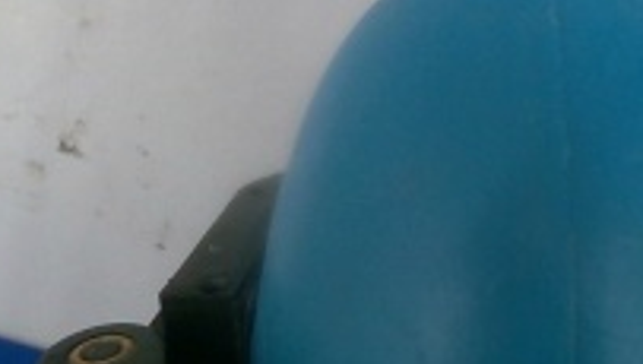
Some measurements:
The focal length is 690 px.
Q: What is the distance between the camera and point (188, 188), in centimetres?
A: Its depth is about 23.3 cm.
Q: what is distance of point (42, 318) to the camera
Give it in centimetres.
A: Maybe 25.6 cm.
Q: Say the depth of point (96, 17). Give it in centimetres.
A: It's roughly 22.3 cm from the lens.
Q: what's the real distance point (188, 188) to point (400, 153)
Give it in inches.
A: I get 6.6 in.
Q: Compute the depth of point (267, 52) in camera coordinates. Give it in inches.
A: 8.5 in, roughly.
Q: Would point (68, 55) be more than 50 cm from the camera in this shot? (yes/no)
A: no
